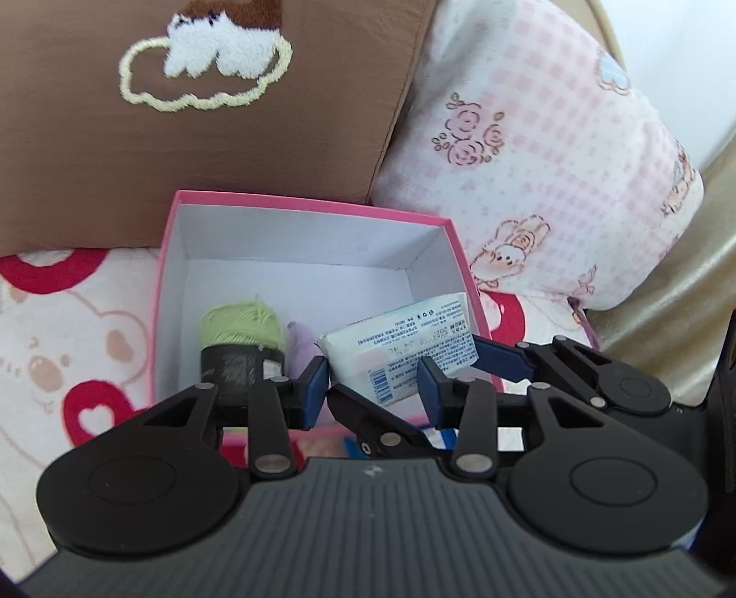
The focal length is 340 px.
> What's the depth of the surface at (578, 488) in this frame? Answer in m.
0.047
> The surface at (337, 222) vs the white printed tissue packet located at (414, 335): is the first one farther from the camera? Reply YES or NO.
YES.
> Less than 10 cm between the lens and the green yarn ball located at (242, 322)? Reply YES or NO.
NO.
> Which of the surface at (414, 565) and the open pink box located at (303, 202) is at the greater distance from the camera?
open pink box located at (303, 202)
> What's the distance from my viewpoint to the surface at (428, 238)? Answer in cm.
40.0
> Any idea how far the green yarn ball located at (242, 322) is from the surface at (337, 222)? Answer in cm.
14.3
